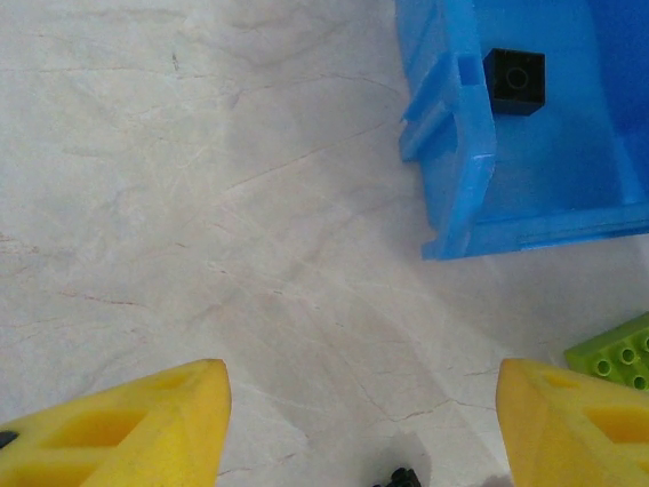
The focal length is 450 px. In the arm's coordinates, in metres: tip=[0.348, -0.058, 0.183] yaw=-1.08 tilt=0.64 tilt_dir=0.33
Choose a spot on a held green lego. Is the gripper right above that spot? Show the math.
Held green lego: pixel (634, 350)
Going straight down, the gripper lands at: (325, 327)
Gap right in the picture ≈ 0.169 m
Gap up in the picture ≈ -0.014 m
Picture right, in the arm's axes = (cos(yaw), sin(yaw)) = (cos(-1.08), sin(-1.08)) = (0.471, -0.882)
Picture up, in the arm's axes = (-sin(yaw), cos(yaw)) = (0.882, 0.471)
Move = gap right × picture right + gap up × picture up = 0.169 × (0.471, -0.882) + (-0.014) × (0.882, 0.471) = (0.067, -0.156) m
Goal = tip + move = (0.348, -0.058) + (0.067, -0.156) = (0.415, -0.214) m
Distance to move = √(0.067² + (-0.156)²) = 0.170 m
Lined up (within 0.02 m)? 0.170 ≥ 0.02, so no
